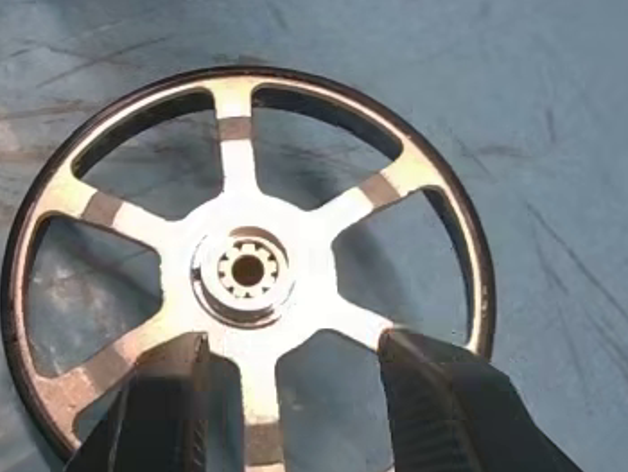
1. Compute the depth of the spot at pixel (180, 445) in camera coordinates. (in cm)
7.0 cm
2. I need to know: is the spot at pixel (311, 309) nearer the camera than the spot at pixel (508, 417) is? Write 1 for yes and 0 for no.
0
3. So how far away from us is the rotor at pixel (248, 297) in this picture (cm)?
11.6 cm
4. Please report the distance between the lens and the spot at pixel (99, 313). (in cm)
13.4 cm
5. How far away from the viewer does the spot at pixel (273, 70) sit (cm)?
13.3 cm
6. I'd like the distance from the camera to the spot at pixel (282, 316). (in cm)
11.7 cm
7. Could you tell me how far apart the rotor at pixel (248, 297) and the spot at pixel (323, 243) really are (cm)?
1.6 cm
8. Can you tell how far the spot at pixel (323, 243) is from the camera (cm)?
12.2 cm
